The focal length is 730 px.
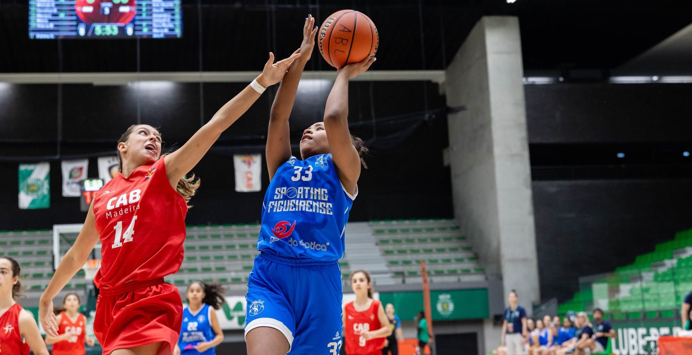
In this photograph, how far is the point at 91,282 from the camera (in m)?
19.8

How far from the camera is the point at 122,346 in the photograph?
3121 mm

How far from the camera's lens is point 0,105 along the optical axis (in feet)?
75.4

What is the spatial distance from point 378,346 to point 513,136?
14532 millimetres

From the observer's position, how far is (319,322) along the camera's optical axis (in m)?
3.47

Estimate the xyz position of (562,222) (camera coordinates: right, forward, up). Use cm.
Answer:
(647, 2198, -134)

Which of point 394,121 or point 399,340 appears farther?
point 394,121

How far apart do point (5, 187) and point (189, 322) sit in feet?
56.4

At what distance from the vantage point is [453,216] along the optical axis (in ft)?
81.2

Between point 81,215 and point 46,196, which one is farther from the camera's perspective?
point 81,215

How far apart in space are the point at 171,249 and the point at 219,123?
624 millimetres

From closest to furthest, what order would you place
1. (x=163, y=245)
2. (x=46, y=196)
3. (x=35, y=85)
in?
(x=163, y=245)
(x=46, y=196)
(x=35, y=85)

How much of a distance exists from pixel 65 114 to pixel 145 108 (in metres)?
2.47

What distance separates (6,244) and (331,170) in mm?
20694

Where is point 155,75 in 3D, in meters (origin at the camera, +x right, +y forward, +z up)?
(-6.07, 23.40, 3.27)

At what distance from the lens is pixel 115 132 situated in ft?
77.0

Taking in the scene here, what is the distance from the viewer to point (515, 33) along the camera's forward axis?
68.0 ft

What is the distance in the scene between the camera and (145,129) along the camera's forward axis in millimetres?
3701

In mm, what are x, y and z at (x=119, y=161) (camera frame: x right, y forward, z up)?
(-1178, 3823, 82)

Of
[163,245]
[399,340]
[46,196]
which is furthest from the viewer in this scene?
[46,196]

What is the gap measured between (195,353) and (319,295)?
193 inches

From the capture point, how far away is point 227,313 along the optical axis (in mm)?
18400

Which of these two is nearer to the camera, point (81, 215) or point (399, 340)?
point (399, 340)
